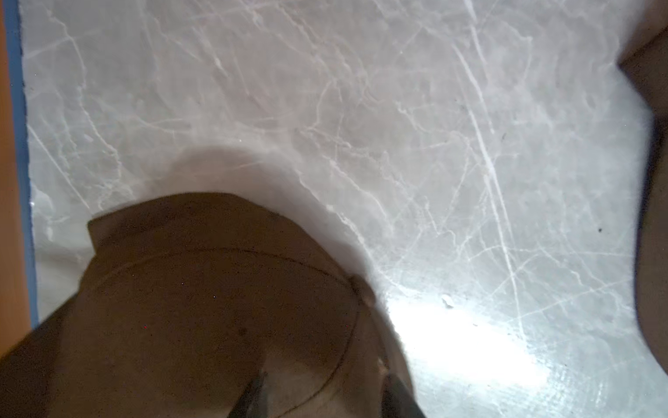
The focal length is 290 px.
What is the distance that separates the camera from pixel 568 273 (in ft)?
0.47

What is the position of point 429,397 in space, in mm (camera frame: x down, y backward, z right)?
(103, -168, 55)

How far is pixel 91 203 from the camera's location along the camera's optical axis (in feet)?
0.49

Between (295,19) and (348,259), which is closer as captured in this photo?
(295,19)

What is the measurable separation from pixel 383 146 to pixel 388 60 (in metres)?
0.03

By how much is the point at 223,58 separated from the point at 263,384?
12.1 centimetres

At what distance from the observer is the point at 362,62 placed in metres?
0.13

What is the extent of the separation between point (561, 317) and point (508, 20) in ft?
0.43

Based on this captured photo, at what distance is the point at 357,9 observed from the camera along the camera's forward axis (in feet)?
0.40

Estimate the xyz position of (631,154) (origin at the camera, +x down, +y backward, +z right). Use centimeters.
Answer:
(-2.2, -12.9, 12.6)

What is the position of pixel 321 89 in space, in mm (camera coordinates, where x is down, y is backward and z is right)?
(-48, -130, -6)

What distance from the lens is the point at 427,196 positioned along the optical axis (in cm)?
13.9

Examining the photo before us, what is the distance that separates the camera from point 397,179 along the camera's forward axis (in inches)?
5.41

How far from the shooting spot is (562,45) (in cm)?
12.1

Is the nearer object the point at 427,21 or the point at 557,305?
the point at 427,21

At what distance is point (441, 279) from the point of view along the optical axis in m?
0.15

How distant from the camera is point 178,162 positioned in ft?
0.47

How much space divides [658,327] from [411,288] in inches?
4.64

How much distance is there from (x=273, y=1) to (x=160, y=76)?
5.9 centimetres

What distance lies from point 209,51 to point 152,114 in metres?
0.04
